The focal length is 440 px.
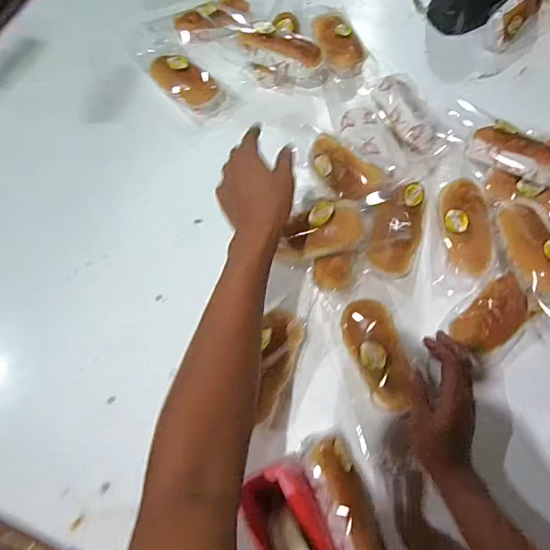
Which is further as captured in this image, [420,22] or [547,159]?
[420,22]

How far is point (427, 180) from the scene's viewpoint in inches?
26.93

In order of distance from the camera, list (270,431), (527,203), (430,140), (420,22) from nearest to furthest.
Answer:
(270,431) < (527,203) < (430,140) < (420,22)

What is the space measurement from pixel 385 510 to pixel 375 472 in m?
0.041

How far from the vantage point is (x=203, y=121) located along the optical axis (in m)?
0.751

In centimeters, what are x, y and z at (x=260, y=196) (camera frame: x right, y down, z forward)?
(-1.5, -8.2, 45.5)

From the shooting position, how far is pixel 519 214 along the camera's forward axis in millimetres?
574

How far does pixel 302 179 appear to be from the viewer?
0.678 meters

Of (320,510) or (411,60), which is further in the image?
(411,60)

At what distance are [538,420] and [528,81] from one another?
1.880 ft

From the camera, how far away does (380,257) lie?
23.65 inches

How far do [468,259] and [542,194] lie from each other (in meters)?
0.138

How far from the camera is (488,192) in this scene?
63.9 cm

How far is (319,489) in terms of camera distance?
0.473 metres

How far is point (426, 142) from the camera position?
0.681 metres

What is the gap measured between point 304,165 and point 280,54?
0.204 metres

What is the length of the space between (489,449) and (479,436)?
0.059 feet

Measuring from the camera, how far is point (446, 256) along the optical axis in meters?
0.612

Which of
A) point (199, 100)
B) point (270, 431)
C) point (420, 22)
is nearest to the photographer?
point (270, 431)

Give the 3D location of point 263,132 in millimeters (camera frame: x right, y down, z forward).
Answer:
(-18, -230, 708)

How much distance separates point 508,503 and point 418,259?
1.027 feet

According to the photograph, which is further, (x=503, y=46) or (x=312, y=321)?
(x=503, y=46)

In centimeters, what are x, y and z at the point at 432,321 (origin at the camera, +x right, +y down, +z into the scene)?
(20.6, 6.0, 57.4)
